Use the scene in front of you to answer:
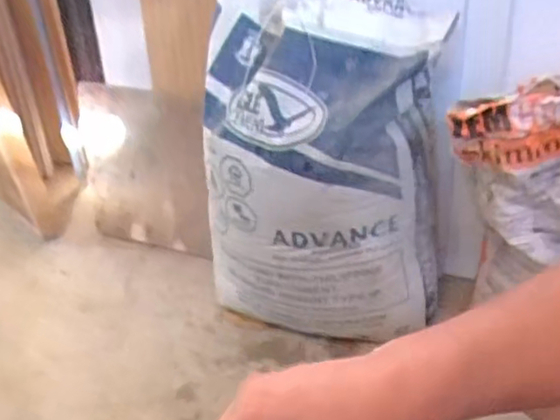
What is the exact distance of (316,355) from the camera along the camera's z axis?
957 millimetres

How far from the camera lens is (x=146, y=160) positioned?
117.8 centimetres

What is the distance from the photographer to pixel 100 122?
4.050 feet

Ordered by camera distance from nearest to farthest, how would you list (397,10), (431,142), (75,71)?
(397,10) → (431,142) → (75,71)

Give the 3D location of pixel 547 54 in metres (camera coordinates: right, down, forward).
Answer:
(0.402, -0.234, 0.904)

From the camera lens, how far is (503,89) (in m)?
0.96

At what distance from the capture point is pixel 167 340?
1.03 m

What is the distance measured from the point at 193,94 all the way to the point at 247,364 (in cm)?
55.8

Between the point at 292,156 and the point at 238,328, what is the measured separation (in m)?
0.38

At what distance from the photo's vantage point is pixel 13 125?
46.49 inches

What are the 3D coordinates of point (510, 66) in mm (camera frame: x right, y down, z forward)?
(347, -216, 907)

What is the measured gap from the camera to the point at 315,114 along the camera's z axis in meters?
0.74

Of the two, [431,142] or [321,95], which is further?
[431,142]

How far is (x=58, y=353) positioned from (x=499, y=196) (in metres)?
0.74

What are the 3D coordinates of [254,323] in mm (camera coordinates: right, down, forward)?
(-41, 185, 1003)

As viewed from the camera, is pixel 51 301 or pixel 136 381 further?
pixel 51 301

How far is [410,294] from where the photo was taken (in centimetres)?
87.1

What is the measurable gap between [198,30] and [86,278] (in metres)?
0.52

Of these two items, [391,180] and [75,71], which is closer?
[391,180]

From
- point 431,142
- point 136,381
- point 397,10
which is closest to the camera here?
point 397,10

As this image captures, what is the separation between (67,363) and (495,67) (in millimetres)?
809

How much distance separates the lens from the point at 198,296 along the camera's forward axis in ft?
3.61

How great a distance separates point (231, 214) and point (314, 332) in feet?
0.76
